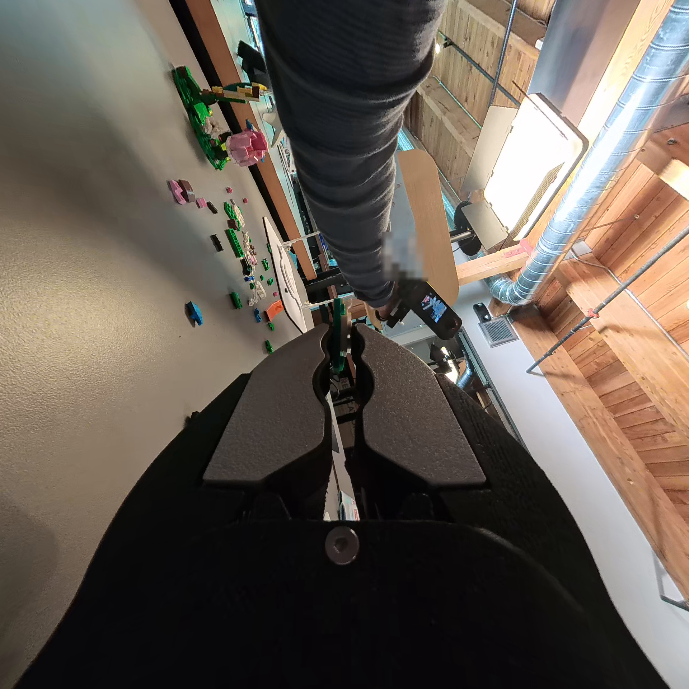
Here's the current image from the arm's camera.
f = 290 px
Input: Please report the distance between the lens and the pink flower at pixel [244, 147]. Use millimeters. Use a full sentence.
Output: The pink flower at pixel [244, 147] appears at a camera distance of 327 millimetres.
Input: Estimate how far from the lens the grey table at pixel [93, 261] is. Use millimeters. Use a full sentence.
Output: The grey table at pixel [93, 261] lies at roughly 132 millimetres from the camera.
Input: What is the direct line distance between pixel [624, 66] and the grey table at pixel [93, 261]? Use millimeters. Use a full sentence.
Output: Going straight from pixel [624, 66] to the grey table at pixel [93, 261] covers 2962 millimetres.
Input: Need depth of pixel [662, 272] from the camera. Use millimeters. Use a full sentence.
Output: The distance between the lens and pixel [662, 272] is 2418 millimetres.
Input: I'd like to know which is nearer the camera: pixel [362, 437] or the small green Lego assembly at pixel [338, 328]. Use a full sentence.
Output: Between pixel [362, 437] and the small green Lego assembly at pixel [338, 328], the one that comes first in depth is pixel [362, 437].
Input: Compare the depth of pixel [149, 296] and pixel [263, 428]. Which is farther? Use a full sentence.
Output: Measured from the camera, the farther of pixel [149, 296] and pixel [263, 428] is pixel [149, 296].
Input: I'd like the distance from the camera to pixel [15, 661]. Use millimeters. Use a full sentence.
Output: Pixel [15, 661] lies at roughly 72 millimetres from the camera.
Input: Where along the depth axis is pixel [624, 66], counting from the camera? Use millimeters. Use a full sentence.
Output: From the look of it, pixel [624, 66] is 1766 millimetres from the camera.
